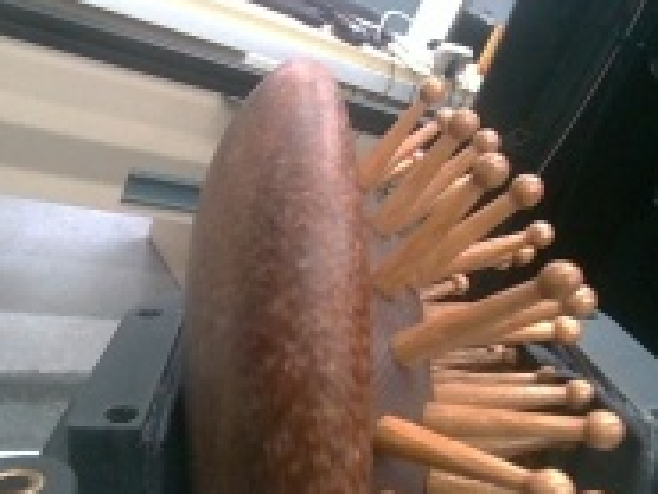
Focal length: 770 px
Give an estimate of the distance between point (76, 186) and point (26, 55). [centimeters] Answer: 25.1 centimeters
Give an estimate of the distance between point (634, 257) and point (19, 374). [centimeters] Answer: 114.4 centimeters
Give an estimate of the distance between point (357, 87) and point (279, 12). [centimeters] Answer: 20.8 centimeters
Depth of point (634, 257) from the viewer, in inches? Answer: 55.9 inches
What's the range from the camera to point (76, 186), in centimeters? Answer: 135.8 centimeters
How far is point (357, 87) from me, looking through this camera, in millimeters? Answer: 1440 millimeters
